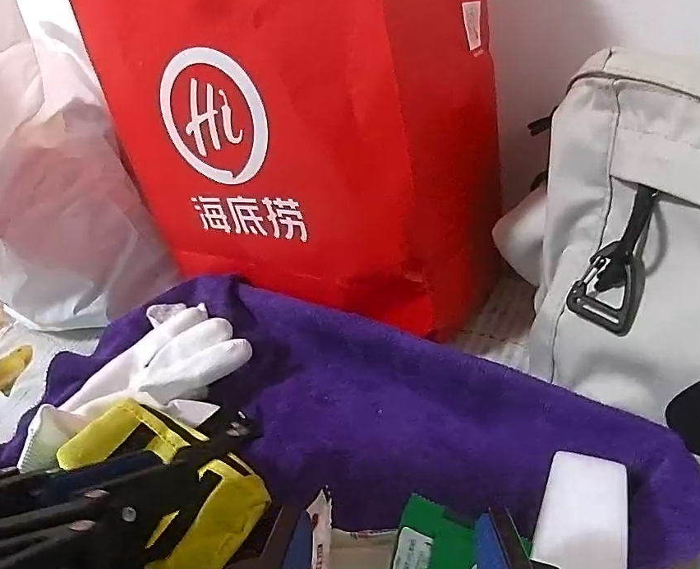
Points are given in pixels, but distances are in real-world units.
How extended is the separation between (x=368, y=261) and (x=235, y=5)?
15.2cm

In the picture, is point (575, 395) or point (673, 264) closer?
point (673, 264)

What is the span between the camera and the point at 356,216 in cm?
25.5

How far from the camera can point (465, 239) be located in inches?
11.43

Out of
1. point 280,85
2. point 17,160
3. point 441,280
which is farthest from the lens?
point 17,160

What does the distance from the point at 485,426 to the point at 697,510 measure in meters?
0.113

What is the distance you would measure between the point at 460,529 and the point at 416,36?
0.690 feet

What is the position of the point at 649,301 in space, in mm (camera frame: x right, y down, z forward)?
(124, 2, 185)

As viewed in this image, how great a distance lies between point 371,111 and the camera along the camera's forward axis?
0.218 meters

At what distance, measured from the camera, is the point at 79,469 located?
0.551ft

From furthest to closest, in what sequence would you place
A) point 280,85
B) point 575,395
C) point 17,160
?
point 17,160
point 280,85
point 575,395

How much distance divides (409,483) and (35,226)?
331mm

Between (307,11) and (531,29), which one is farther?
(531,29)

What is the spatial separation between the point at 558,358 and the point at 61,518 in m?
0.219

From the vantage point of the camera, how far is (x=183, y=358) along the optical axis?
0.286 m

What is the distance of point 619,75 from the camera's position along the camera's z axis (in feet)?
0.619

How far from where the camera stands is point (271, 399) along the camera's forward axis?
29.2 cm

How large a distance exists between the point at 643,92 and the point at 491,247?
0.158 meters

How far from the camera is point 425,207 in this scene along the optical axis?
248 mm

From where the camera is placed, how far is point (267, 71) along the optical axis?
0.757 feet

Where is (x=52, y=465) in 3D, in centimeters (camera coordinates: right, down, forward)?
(-15.6, 8.3, 21.5)

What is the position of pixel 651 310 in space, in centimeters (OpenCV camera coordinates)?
(12.4, 0.6, 18.4)

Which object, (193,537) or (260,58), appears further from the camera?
(260,58)
